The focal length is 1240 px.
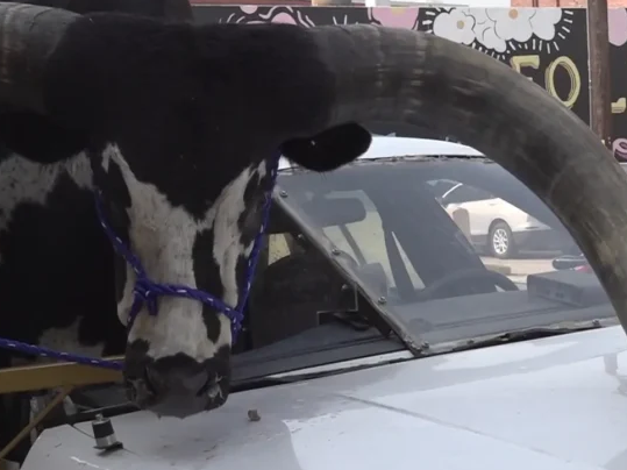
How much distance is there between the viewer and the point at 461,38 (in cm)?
2884

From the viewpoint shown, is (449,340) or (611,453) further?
(449,340)

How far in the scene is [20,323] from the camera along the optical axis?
4285 millimetres

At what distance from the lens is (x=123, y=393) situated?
3319 millimetres

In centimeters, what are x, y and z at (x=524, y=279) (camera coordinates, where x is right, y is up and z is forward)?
(68, -15, 402)

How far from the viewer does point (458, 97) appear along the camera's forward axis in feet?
12.0

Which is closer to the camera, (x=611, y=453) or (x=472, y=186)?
(x=611, y=453)

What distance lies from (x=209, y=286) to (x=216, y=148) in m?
0.37

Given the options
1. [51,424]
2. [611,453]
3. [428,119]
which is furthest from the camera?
[428,119]

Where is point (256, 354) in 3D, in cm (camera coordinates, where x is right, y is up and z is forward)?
(-16, -34, 354)

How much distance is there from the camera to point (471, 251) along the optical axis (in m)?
4.08

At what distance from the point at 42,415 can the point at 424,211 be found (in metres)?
1.64

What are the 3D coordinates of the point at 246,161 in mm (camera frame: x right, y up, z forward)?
(-185, 203, 3416)

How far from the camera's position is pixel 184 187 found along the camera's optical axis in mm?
3331

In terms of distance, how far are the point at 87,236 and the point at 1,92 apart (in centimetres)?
71

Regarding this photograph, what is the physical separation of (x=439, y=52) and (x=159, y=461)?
1.55 metres

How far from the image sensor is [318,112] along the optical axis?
140 inches

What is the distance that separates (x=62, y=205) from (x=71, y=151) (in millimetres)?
416

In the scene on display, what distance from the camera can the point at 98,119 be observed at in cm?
350

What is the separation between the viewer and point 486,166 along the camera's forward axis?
4.48m

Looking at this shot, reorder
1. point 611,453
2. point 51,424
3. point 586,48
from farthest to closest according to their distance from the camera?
1. point 586,48
2. point 51,424
3. point 611,453

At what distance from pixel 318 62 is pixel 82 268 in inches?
46.6

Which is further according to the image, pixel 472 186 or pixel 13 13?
pixel 472 186
